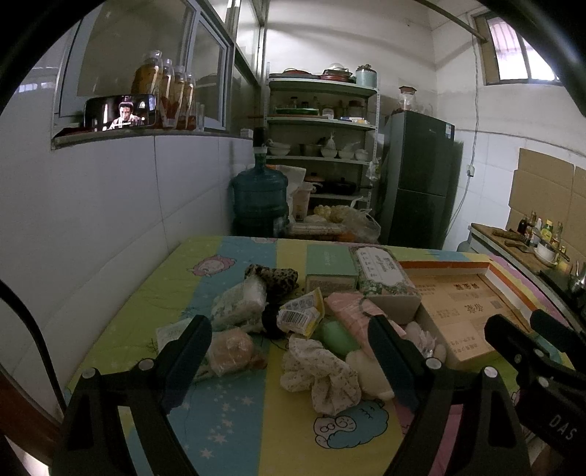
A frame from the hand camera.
Q: Could you tell me the width of the crumpled yellow barcode packet at (300, 315)? Reply in plain English.
A: The real-world width of the crumpled yellow barcode packet at (300, 315) is close to 0.057 m.
Q: distance camera the cream floral fabric scrunchie at (322, 377)
Reply in plain English.
A: The camera sees the cream floral fabric scrunchie at (322, 377) at a depth of 0.175 m.
Q: What is the Euclidean distance between the pastel cartoon-print quilted cloth at (234, 421) and the leopard-print fabric scrunchie at (273, 276)? Reply in plain English.
A: The direct distance between the pastel cartoon-print quilted cloth at (234, 421) and the leopard-print fabric scrunchie at (273, 276) works out to 0.177 m.
Q: What's the distance between the crumpled yellow barcode packet at (300, 315) and the cream floral fabric scrunchie at (322, 377)? Reply in plain English.
A: The cream floral fabric scrunchie at (322, 377) lies at a distance from the crumpled yellow barcode packet at (300, 315) of about 0.075 m.
Q: Give the depth of the leopard-print fabric scrunchie at (273, 276) relative to the camera. Reply in plain English.
A: In camera coordinates, the leopard-print fabric scrunchie at (273, 276) has a depth of 0.281 m.
Q: How far does the camera sit from the crumpled yellow barcode packet at (300, 315)? Reply in plain English.
A: The depth of the crumpled yellow barcode packet at (300, 315) is 0.234 m.
